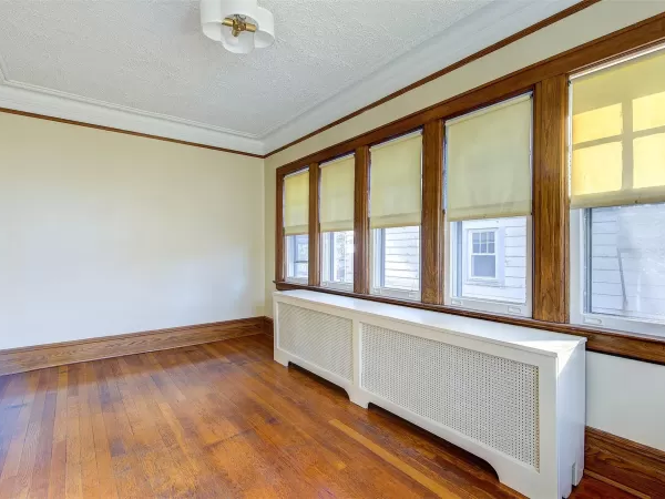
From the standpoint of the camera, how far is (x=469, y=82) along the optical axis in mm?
2534

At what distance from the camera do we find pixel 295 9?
2.32 metres

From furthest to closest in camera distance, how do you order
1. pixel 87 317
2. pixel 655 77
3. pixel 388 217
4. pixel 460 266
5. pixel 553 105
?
1. pixel 87 317
2. pixel 388 217
3. pixel 460 266
4. pixel 553 105
5. pixel 655 77

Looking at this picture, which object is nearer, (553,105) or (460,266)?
(553,105)

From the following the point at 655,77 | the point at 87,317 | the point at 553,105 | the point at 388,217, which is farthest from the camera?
the point at 87,317

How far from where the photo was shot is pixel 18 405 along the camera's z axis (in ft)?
9.93

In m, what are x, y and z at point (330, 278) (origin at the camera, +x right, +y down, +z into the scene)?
(-0.01, 0.36, 4.28)

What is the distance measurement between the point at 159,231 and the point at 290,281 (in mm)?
1799

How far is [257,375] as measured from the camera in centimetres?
355

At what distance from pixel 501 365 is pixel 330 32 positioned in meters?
2.52

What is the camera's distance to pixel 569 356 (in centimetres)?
174

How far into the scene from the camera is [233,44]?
2.43 m

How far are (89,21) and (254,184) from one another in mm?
2940

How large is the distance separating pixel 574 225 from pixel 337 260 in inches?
103

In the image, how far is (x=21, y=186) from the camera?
3.86 meters

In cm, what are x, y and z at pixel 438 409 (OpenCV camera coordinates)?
(69, 104, 222)

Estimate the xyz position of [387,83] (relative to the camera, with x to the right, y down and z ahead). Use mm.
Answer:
(512, -1518, 3166)

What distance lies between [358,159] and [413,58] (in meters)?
1.08

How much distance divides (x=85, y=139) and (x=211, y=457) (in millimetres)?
3821

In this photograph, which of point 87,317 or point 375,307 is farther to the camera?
point 87,317

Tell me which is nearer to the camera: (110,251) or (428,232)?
(428,232)

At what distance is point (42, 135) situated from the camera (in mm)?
3951

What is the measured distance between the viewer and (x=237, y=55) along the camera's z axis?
291 cm
